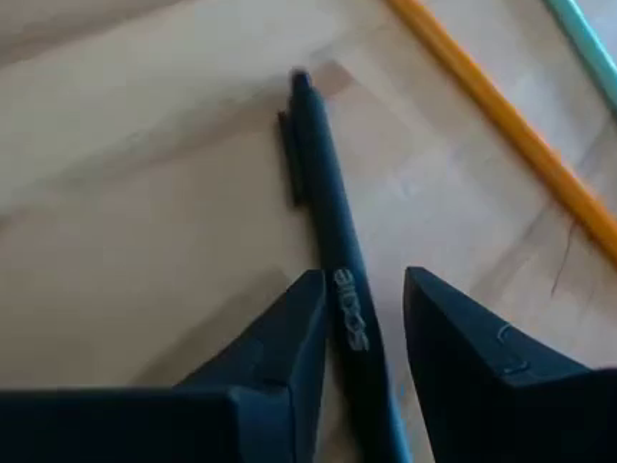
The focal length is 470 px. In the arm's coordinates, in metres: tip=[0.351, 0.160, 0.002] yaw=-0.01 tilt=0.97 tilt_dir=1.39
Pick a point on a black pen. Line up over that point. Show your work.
Black pen: at (317, 185)
Going straight down, the gripper lands at: (355, 296)
Gap right in the image ≈ -0.010 m
Gap up in the image ≈ 0.031 m
Image right, in the arm's axes = (cos(yaw), sin(yaw)) = (cos(-0.01), sin(-0.01)) = (1.000, -0.010)
Image up, in the arm's axes = (-sin(yaw), cos(yaw)) = (0.010, 1.000)
Move = gap right × image right + gap up × image up = -0.010 × (1.000, -0.010) + 0.031 × (0.010, 1.000) = (-0.010, 0.031) m
New position = tip + move = (0.351, 0.160) + (-0.010, 0.031) = (0.341, 0.191) m
Distance to move = √((-0.010)² + 0.031²) = 0.033 m
Lined up before moving (within 0.02 m)? 0.033 ≥ 0.02, so no
